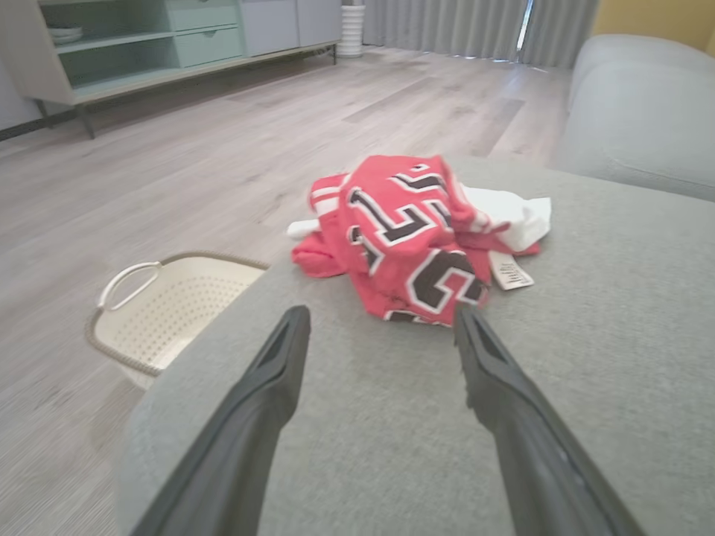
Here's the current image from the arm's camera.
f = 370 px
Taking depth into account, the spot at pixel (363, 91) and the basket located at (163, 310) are 194.2 centimeters apart.
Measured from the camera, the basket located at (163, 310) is 66.2 centimeters away.
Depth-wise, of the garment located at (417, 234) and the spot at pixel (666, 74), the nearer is the garment located at (417, 234).
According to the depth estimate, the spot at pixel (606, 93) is 85.4 centimeters from the camera.
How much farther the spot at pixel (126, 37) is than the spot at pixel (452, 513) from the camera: 144.5 centimeters.
